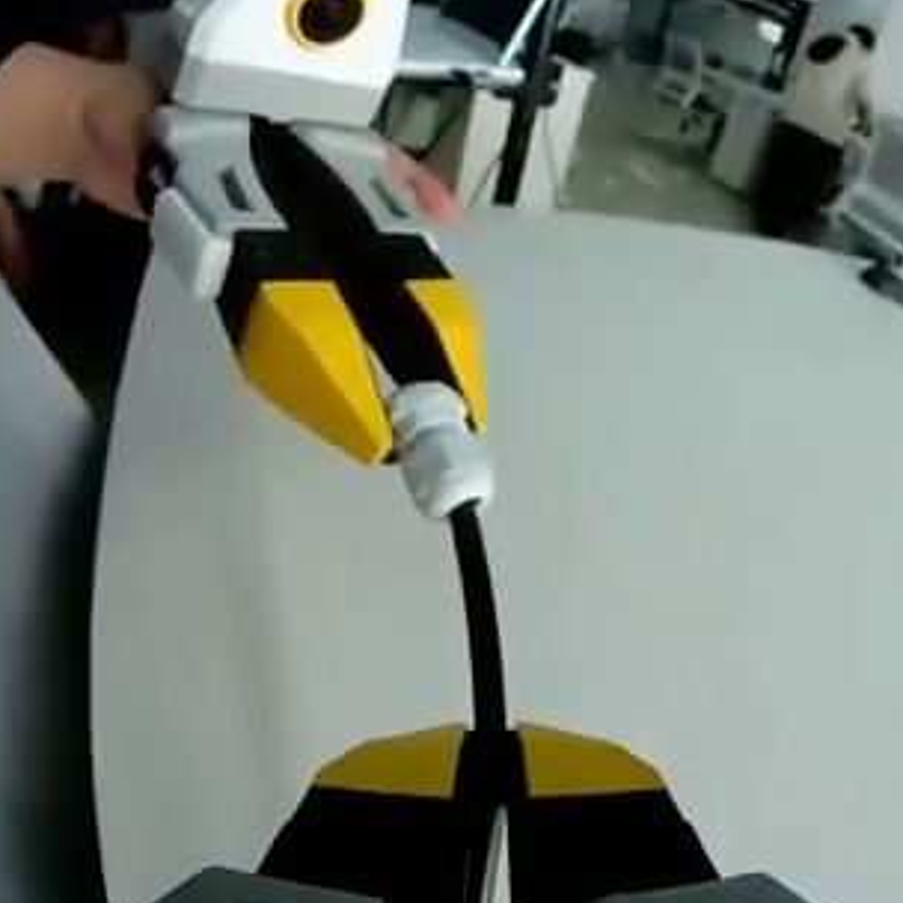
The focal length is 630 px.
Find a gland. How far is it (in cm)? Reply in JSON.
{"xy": [441, 455], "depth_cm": 13.9}
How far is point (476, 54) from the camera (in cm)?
58.2
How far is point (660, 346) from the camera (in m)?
0.50
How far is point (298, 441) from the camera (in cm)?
34.0
